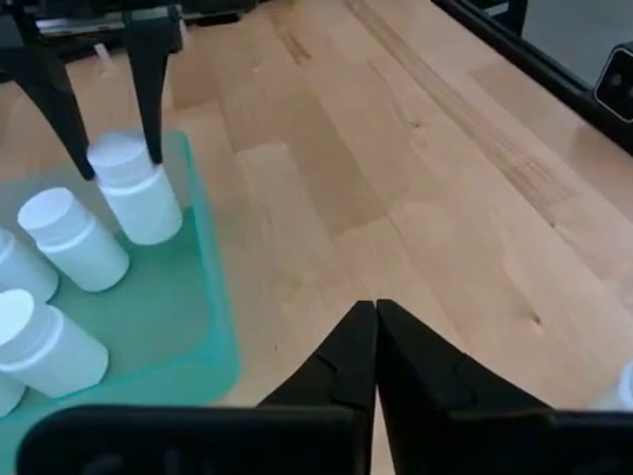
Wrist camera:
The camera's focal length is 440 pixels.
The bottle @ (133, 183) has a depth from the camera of 25.8 centimeters.
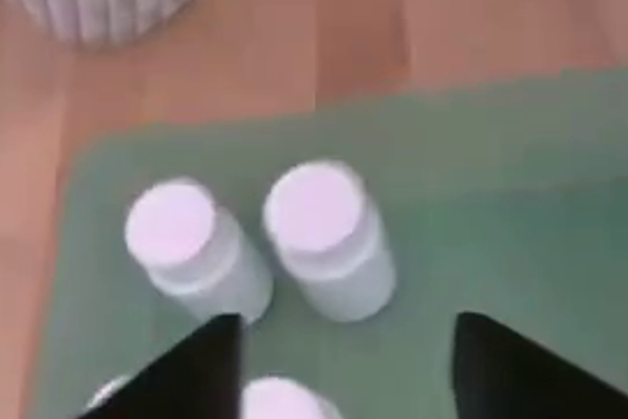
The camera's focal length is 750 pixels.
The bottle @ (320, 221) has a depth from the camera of 25.6 centimeters.
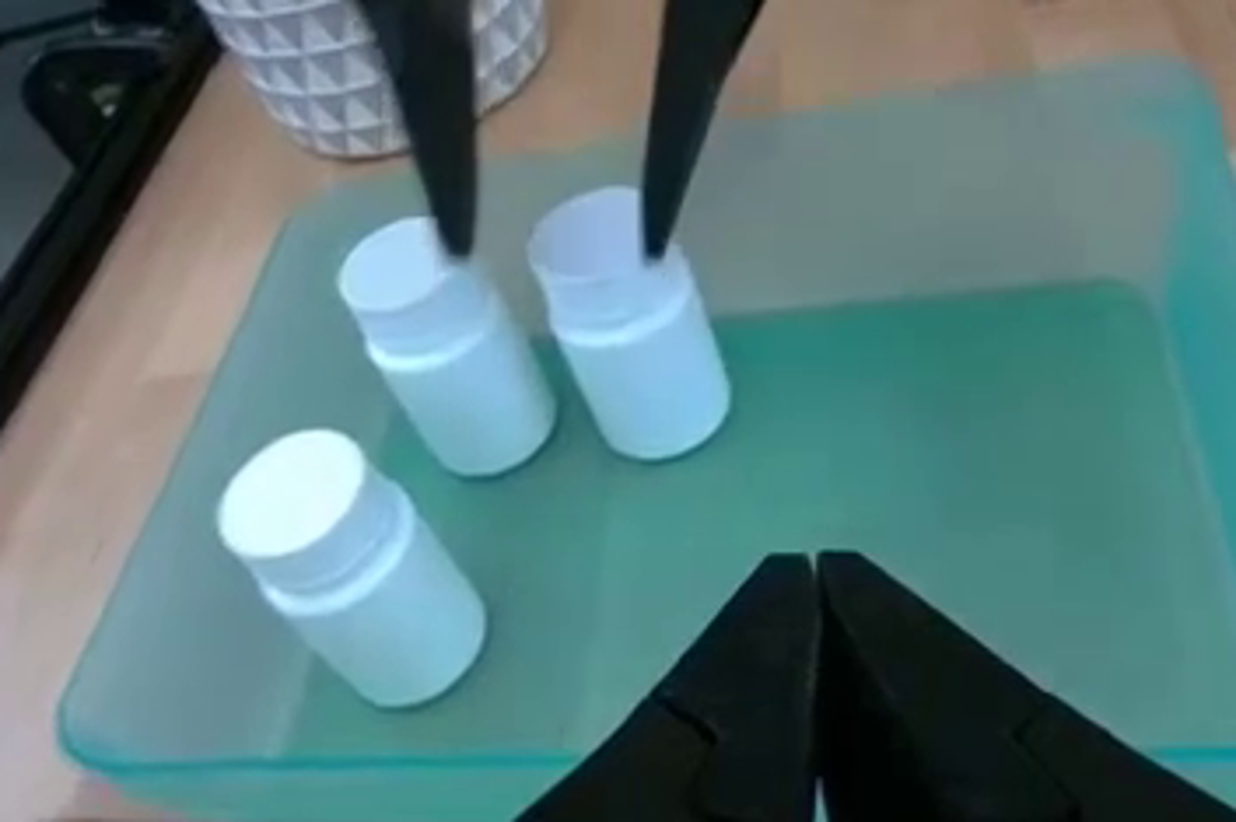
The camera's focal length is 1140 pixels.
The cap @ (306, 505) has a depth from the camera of 24.8 centimeters.
